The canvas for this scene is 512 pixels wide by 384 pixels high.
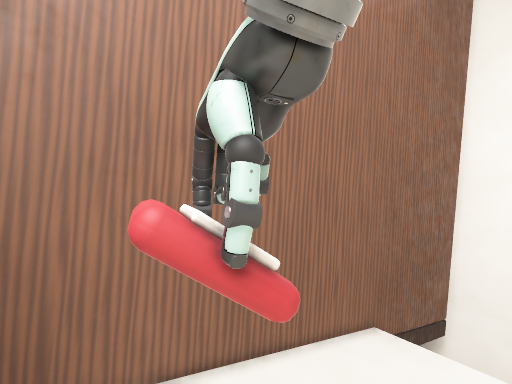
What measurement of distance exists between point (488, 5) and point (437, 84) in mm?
568

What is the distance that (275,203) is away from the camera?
0.726 m

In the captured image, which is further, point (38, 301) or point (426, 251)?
point (426, 251)

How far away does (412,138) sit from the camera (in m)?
1.098

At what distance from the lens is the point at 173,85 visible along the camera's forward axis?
0.569 meters

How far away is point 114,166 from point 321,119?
52.4 cm

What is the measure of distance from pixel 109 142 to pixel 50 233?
16.4cm

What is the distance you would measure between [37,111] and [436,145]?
4.187 feet

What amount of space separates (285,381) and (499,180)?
1227 millimetres

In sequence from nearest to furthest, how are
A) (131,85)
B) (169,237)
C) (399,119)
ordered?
(169,237), (131,85), (399,119)

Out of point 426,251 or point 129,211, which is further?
point 426,251

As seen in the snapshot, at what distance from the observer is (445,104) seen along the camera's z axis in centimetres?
124.7

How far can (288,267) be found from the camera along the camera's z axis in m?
0.758

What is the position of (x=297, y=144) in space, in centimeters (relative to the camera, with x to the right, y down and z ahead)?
(10.2, -11.7, 76.2)

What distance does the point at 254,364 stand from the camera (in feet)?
2.220

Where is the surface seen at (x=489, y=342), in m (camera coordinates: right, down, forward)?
(0.936, 0.603, 1.244)

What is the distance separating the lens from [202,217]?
0.591 ft

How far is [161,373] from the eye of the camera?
57.4 centimetres

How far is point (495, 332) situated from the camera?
48.54 inches

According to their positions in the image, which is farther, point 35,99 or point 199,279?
point 35,99

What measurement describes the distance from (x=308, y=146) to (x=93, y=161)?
0.492 m

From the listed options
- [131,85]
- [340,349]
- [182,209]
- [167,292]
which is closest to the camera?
[182,209]

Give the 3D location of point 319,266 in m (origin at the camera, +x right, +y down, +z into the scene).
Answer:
(0.169, 0.198, 0.826)
